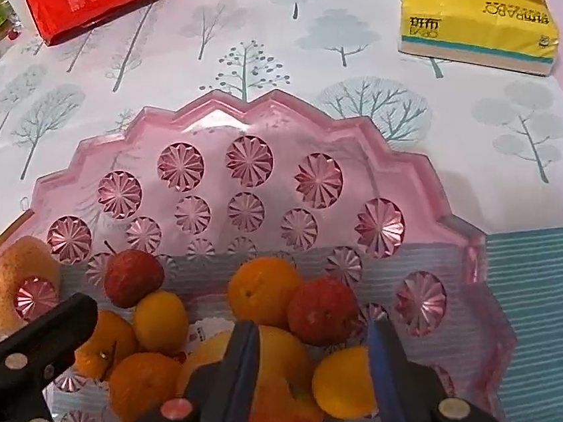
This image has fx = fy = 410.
(1) What's the actual width across the smoother red fruit at 324,309 in centimeters? Digits only.
Solution: 3.1
(2) Which sits further from the lens, the apple at 287,417 or the smoother red fruit at 324,309?
Solution: smoother red fruit
